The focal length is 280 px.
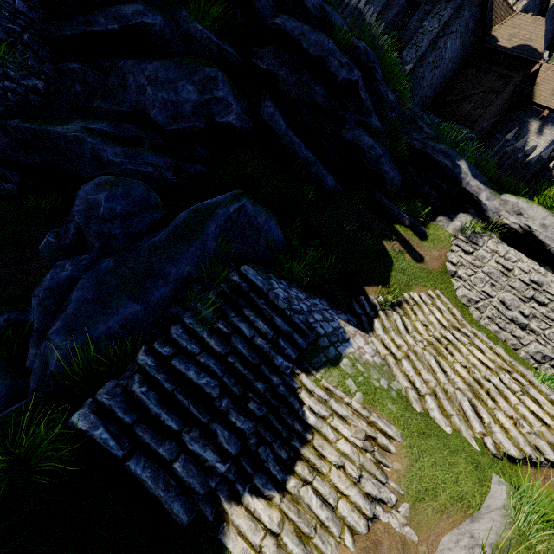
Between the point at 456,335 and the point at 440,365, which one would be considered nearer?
the point at 440,365

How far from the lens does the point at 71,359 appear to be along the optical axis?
4352 millimetres

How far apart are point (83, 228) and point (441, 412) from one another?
8003 mm

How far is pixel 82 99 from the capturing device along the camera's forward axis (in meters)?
7.78

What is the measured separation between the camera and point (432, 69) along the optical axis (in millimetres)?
14328

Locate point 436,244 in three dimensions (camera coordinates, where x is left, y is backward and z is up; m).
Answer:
(-6.17, -10.70, 1.25)

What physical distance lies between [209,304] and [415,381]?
5.12m

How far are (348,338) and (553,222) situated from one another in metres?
8.61

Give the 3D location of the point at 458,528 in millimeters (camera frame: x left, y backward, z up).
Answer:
(-2762, -4219, -3830)

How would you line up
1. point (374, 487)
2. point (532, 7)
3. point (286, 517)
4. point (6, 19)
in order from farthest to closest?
point (532, 7) > point (6, 19) > point (374, 487) > point (286, 517)

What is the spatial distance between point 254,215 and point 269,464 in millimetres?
5143

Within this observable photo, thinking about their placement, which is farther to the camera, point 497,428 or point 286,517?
point 497,428

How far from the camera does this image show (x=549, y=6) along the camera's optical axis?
721 inches

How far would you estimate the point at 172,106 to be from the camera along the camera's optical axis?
7.29 meters

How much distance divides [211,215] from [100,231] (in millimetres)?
2133

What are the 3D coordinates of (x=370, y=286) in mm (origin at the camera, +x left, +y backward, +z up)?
(-3200, -9438, -310)

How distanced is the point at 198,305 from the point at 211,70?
626 cm

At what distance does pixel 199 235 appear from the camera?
19.0 feet

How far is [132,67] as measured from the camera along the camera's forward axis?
7352 mm

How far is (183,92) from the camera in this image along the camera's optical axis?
7.18 meters

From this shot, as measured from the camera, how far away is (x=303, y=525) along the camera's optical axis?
3980 millimetres

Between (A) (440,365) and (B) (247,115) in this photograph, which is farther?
(B) (247,115)

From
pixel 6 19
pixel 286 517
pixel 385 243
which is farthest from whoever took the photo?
pixel 385 243
